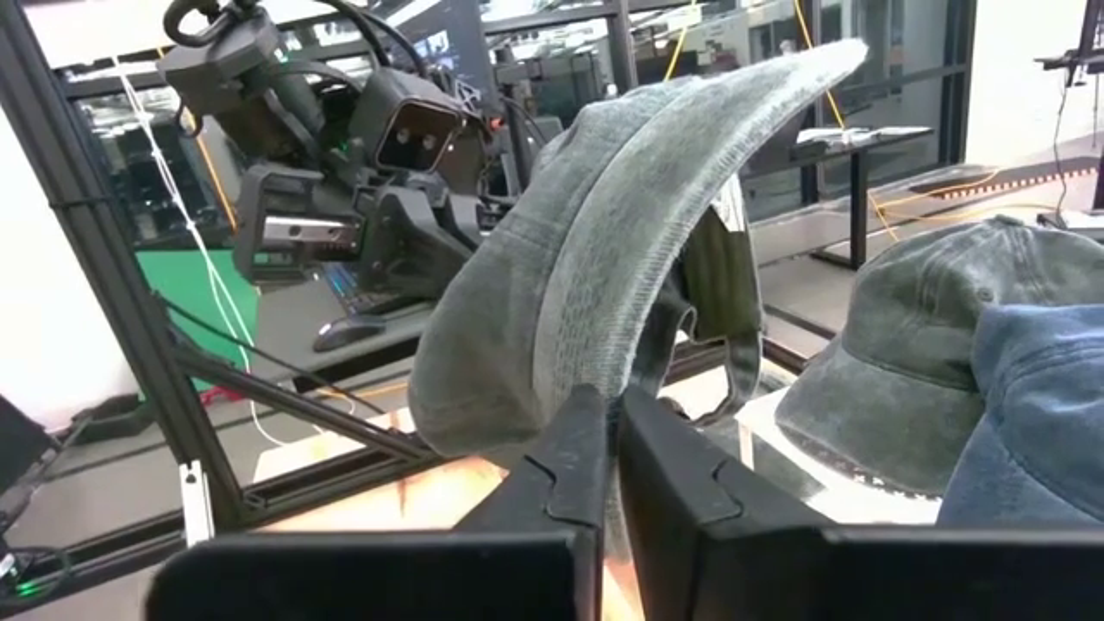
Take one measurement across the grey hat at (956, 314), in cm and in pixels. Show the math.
Actual size ≈ 20.2 cm
Edge pixels: (836, 459), (1030, 227)
Apparent size = √((1030 - 836)² + (459 - 227)²) = 302 px
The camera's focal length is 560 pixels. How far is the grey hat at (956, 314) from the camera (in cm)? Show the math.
Depth = focal length × actual size / apparent size = 560 × 20.2 / 302 = 37.5 cm
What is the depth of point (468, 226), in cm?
31.1
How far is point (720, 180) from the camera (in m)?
0.107
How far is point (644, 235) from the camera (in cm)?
10.9
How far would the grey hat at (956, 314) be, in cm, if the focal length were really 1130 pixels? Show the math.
Depth = focal length × actual size / apparent size = 1130 × 20.2 / 302 = 75.6 cm
